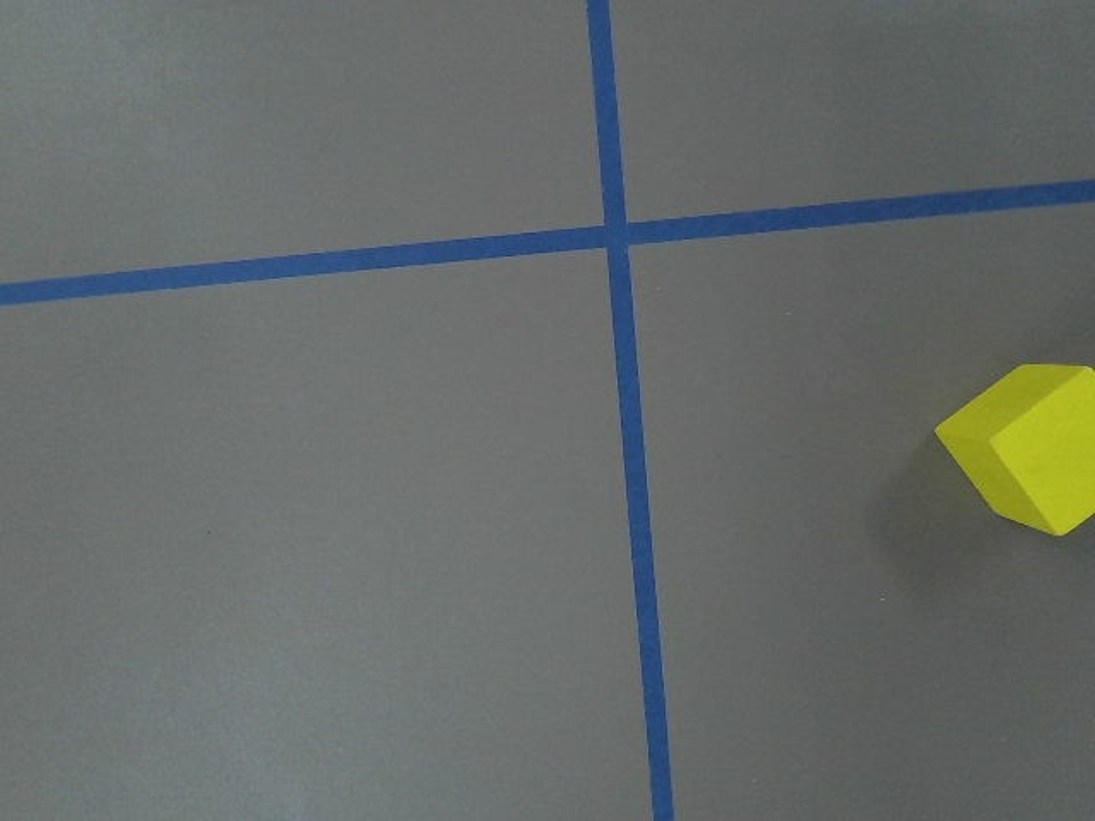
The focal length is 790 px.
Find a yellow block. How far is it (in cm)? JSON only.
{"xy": [1027, 448], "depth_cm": 31.5}
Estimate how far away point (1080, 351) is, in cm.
35.9
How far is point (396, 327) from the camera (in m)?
0.37
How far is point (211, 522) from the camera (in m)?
0.39
